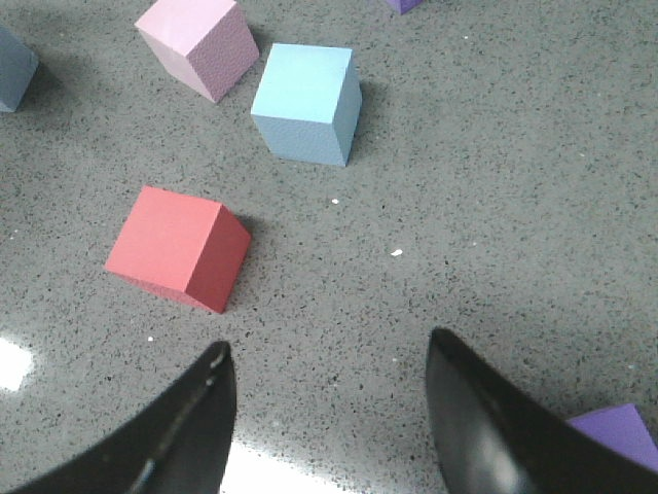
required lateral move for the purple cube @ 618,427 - Right
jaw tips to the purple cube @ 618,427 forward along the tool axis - 10 cm
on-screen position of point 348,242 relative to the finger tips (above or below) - Above
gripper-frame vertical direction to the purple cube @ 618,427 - Down
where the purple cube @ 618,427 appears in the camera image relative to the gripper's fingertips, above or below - Below
